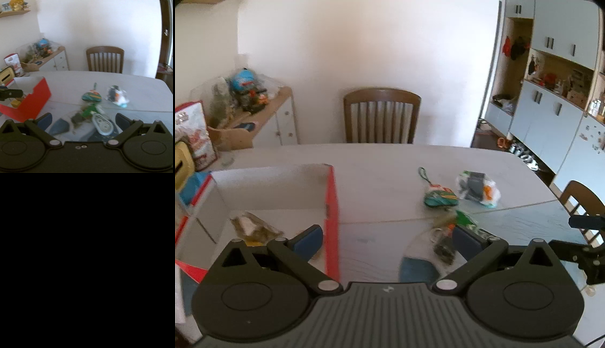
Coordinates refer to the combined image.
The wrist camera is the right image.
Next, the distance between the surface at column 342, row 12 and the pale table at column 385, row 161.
902 mm
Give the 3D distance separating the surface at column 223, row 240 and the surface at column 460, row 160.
642 mm
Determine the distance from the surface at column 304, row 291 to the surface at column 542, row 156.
2514 mm
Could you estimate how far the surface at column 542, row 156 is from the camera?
1795 mm
